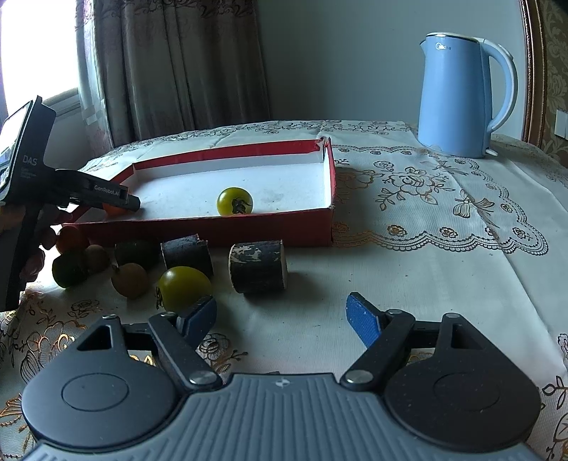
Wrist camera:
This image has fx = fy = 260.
(1) How much distance separates the camera from pixel (423, 220)?
[A] 13 cm
[B] 23 cm
[C] 71 cm
[D] 41 cm
Solution: [B] 23 cm
(2) Along the viewing direction, how far away is pixel (333, 249)?
[A] 13 cm
[B] 21 cm
Solution: [B] 21 cm
(3) Guess how far pixel (466, 250) is from the lens.
[A] 19 cm
[B] 9 cm
Solution: [A] 19 cm
(4) How far from pixel (355, 16) is pixel (466, 250)?
[A] 118 cm
[B] 28 cm
[C] 14 cm
[D] 57 cm
Solution: [A] 118 cm
(5) Tell me which of pixel (474, 238) and pixel (355, 16) sits nearer to the lens.
[A] pixel (355, 16)
[B] pixel (474, 238)
Solution: [B] pixel (474, 238)
(6) Where along the depth axis is pixel (465, 323), counting from the camera?
[A] 11 cm
[B] 7 cm
[C] 5 cm
Solution: [B] 7 cm
(7) Could you estimate how far pixel (85, 349) is from the camera?
[A] 6 cm
[B] 11 cm
Solution: [A] 6 cm
(8) How far off is pixel (465, 323) from pixel (85, 349)?
[A] 8 cm
[B] 13 cm
Solution: [B] 13 cm
